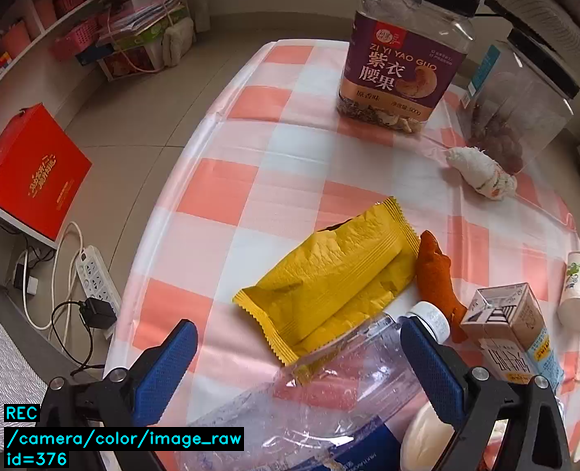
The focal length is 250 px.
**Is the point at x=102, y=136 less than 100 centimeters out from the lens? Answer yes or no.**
Yes.

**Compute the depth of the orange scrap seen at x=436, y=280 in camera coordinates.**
14.8 centimeters.

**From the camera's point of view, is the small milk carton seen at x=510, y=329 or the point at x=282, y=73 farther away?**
The point at x=282, y=73.

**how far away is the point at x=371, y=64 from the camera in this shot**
16.5 centimeters.

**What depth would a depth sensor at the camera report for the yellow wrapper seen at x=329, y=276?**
15.3 centimeters.

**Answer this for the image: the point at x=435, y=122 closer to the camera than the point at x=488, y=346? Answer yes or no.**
No.

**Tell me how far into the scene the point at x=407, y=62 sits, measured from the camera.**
15.0 centimeters.

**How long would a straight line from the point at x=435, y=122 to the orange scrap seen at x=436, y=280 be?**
19.2 centimeters.

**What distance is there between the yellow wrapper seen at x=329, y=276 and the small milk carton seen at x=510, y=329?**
11.7 centimeters.

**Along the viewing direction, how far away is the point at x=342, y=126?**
22.6 centimeters.

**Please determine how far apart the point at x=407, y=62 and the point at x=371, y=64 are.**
3.0 centimeters.

